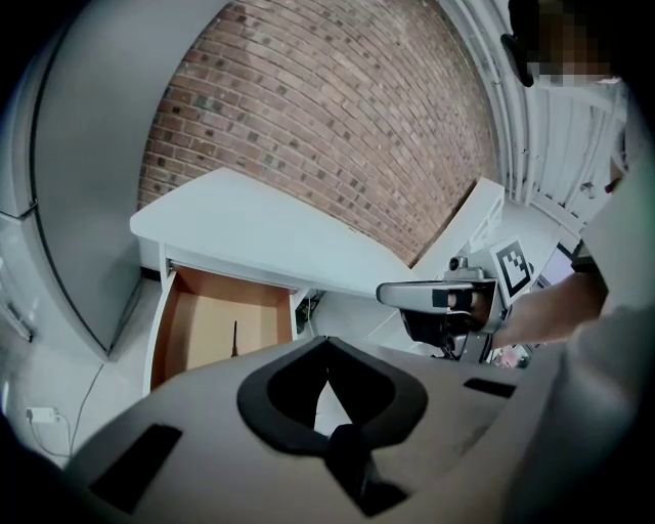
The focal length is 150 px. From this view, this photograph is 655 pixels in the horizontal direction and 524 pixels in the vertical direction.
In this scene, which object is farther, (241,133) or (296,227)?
(241,133)

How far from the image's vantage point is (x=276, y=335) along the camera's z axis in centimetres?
40.6

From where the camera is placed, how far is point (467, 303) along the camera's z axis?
0.451 feet

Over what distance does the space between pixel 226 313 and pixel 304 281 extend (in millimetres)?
234

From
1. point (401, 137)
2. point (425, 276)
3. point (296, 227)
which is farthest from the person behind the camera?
point (425, 276)

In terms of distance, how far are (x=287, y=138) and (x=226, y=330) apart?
77.2 centimetres

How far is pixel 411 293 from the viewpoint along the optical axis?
0.158 metres

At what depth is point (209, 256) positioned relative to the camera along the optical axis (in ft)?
0.592

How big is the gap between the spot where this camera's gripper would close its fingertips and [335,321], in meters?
0.983

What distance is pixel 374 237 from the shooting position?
1.156 metres

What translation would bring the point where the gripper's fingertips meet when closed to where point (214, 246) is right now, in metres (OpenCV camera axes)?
(-0.172, -0.076, 0.083)

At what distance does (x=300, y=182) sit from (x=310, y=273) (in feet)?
2.052

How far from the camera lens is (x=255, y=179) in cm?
63.9

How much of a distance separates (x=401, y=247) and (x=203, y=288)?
1454 millimetres

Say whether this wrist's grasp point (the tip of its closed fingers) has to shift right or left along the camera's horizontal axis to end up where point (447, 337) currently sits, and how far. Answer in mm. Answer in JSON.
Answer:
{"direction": "right", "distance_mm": 146}

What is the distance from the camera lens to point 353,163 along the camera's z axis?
0.752 meters

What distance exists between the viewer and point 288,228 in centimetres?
40.1

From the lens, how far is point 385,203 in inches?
39.00

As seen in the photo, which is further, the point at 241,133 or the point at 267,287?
the point at 241,133

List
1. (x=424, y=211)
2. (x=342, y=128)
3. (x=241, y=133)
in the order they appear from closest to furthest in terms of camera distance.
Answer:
(x=241, y=133), (x=342, y=128), (x=424, y=211)

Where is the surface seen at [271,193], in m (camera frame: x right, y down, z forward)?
(-0.235, -0.283, 0.592)

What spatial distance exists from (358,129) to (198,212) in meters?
0.820

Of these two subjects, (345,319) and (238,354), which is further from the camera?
(345,319)

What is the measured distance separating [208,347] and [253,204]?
1.285 ft

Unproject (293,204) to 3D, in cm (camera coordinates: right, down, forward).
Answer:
(-15.5, -25.6, 65.2)

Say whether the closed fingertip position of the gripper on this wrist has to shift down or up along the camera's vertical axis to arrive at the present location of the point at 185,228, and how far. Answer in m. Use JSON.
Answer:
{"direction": "up", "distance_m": 0.103}

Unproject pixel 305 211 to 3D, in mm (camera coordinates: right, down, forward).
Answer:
(-101, -225, 665)
